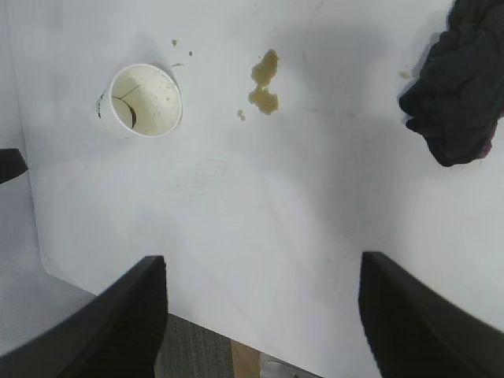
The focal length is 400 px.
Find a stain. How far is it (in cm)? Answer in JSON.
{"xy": [264, 100], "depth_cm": 40.7}
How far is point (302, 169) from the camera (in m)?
0.387
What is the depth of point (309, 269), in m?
0.394
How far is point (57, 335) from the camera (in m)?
0.079
